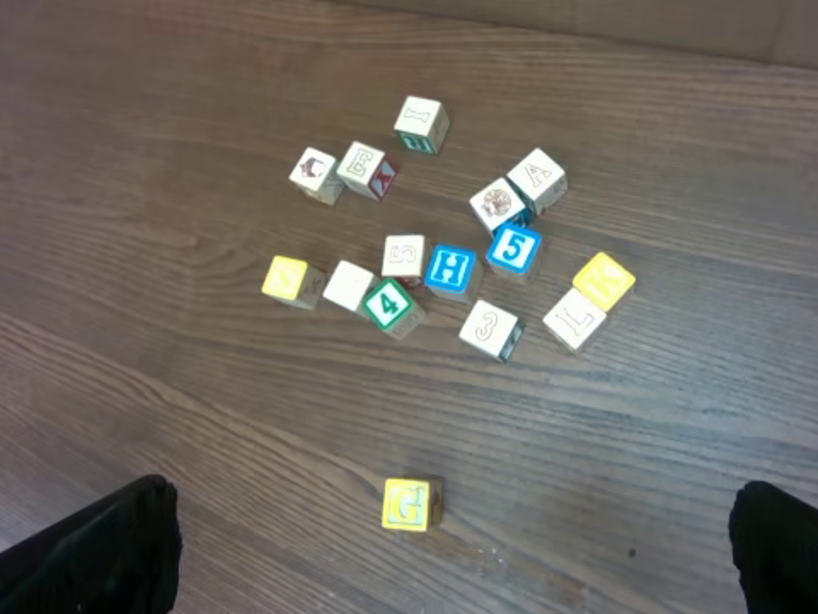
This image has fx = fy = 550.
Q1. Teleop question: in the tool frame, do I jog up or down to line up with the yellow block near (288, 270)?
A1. It's down.

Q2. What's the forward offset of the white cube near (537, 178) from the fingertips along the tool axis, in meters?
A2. The white cube near (537, 178): 0.318 meters.

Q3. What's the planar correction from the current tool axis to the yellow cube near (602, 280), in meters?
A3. Move 0.085 meters to the right and 0.063 meters down.

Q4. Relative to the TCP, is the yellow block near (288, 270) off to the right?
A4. no

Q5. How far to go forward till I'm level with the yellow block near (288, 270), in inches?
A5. Approx. 12.4 inches.

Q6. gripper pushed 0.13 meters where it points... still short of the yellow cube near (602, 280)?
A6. yes

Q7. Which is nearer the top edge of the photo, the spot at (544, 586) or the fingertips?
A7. The fingertips are closer to the top edge than the spot at (544, 586).

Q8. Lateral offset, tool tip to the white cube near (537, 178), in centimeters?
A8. 4.7 centimeters to the right, more or less.

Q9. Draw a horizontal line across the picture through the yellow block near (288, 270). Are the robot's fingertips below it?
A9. Yes.

